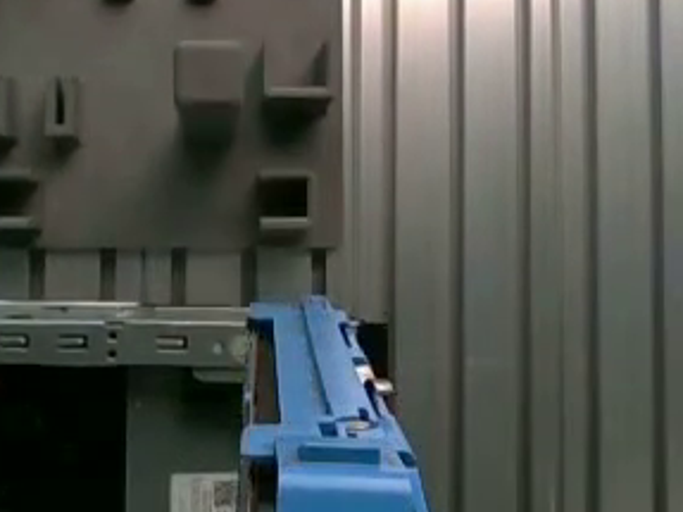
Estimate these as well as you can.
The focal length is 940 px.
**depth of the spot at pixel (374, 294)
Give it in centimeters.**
Roughly 54.2 cm.

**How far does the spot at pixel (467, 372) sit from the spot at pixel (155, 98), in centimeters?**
Roughly 23.6 cm.

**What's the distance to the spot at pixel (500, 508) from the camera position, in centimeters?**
Roughly 54.8 cm.

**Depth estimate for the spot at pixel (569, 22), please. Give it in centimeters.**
Roughly 56.2 cm.

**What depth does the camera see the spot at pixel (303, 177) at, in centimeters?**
Roughly 49.2 cm.

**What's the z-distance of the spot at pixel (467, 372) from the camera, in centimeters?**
Roughly 54.8 cm.

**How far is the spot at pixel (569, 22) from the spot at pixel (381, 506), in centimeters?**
Roughly 50.0 cm.

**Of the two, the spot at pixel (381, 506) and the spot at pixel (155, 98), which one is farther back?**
The spot at pixel (155, 98).

